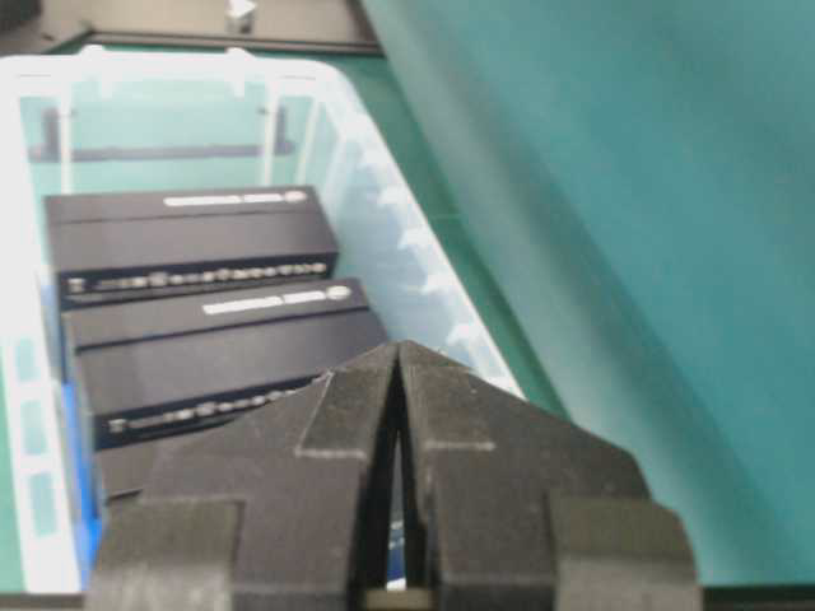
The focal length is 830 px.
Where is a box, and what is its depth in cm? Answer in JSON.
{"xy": [122, 247], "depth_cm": 40.9}
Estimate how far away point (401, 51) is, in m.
0.807
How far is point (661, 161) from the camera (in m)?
0.511
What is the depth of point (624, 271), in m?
0.551
